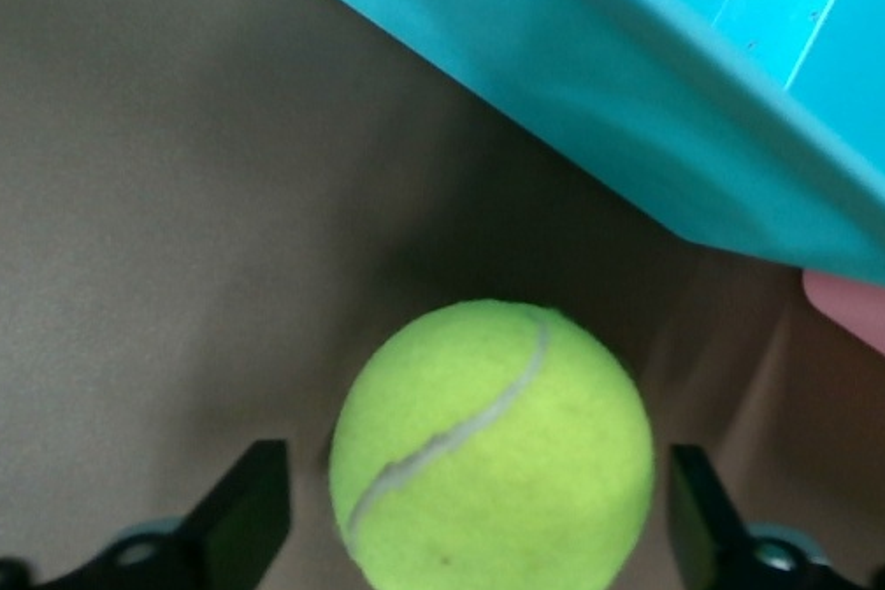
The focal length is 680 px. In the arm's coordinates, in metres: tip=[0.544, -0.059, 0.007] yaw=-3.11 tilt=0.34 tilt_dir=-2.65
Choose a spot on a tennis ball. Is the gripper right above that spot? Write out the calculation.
Tennis ball: at (492, 459)
Where the gripper would land: (484, 462)
Offset right in the picture ≈ -0.010 m
Offset up in the picture ≈ 0.015 m
Picture right, in the arm's axes = (cos(yaw), sin(yaw)) = (cos(-3.11), sin(-3.11)) = (-1.000, -0.032)
Picture up, in the arm's axes = (-sin(yaw), cos(yaw)) = (0.032, -1.000)
Move = offset right × picture right + offset up × picture up = -0.010 × (-1.000, -0.032) + 0.015 × (0.032, -1.000) = (0.010, -0.015) m
Goal = tip + move = (0.544, -0.059) + (0.010, -0.015) = (0.554, -0.074) m
Length of the move = √(0.010² + (-0.015)²) = 0.018 m
Lined up (within 0.02 m)? 0.018 < 0.02, so yes
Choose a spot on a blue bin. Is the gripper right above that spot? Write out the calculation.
Blue bin: at (789, 11)
Where the gripper would land: (484, 462)
Offset right in the picture ≈ 0.107 m
Offset up in the picture ≈ 0.126 m
Picture right, in the arm's axes = (cos(yaw), sin(yaw)) = (cos(-3.11), sin(-3.11)) = (-1.000, -0.032)
Picture up, in the arm's axes = (-sin(yaw), cos(yaw)) = (0.032, -1.000)
Move = offset right × picture right + offset up × picture up = 0.107 × (-1.000, -0.032) + 0.126 × (0.032, -1.000) = (-0.103, -0.129) m
Goal = tip + move = (0.544, -0.059) + (-0.103, -0.129) = (0.441, -0.188) m
Length of the move = √((-0.103)² + (-0.129)²) = 0.165 m
Lined up (within 0.02 m)? 0.165 ≥ 0.02, so no
